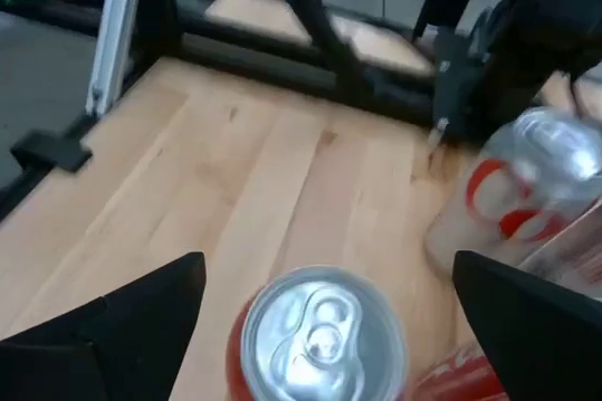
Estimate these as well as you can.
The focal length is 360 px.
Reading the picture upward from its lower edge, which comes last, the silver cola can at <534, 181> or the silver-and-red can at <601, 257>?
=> the silver cola can
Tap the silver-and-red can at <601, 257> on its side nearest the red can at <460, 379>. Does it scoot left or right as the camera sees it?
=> right
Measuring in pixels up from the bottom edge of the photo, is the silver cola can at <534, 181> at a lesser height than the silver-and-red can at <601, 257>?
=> no
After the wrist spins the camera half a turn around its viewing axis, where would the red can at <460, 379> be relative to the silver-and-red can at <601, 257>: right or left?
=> right
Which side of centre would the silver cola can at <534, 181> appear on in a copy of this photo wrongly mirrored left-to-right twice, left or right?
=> right
